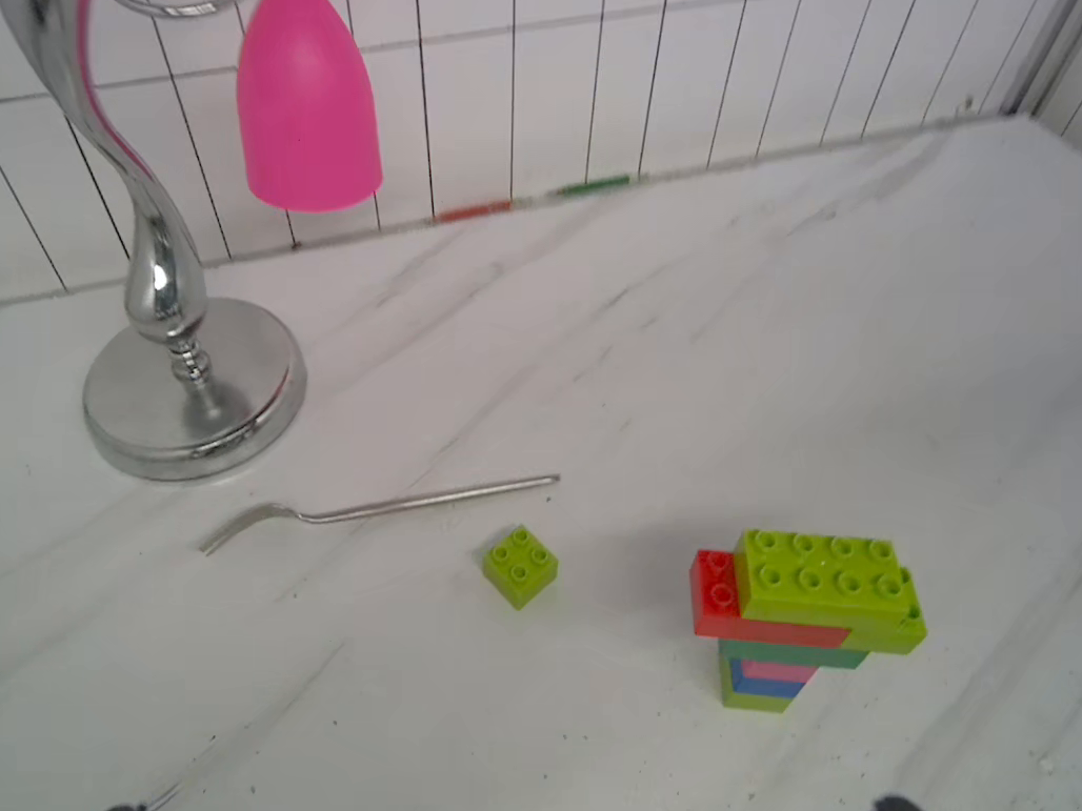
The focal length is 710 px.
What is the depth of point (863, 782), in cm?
35.9
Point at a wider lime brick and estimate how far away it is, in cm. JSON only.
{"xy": [829, 581], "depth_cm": 30.3}
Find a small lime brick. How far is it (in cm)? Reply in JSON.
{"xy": [521, 564], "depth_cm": 40.4}
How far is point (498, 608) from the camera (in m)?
0.409
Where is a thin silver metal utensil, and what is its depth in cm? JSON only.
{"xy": [255, 515], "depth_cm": 44.1}
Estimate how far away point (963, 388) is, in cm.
53.0
